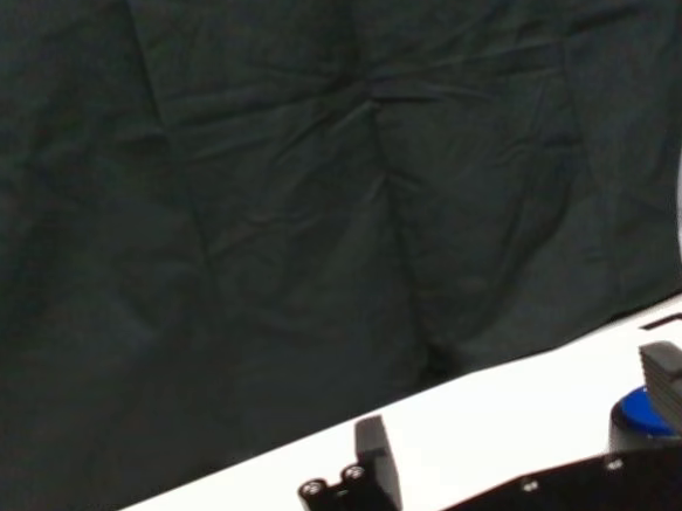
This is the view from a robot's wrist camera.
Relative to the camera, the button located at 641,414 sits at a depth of 0.38 m.
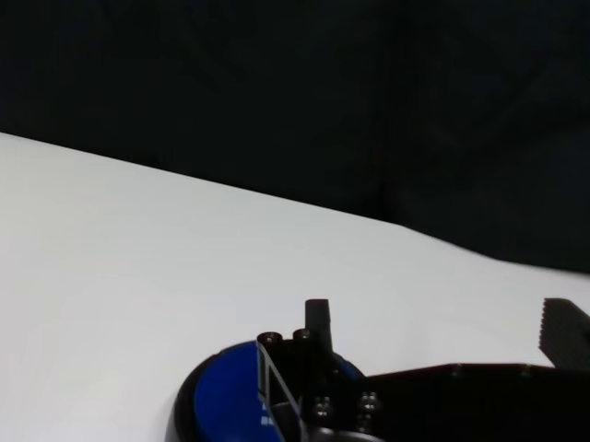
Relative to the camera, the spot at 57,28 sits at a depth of 0.47 m.
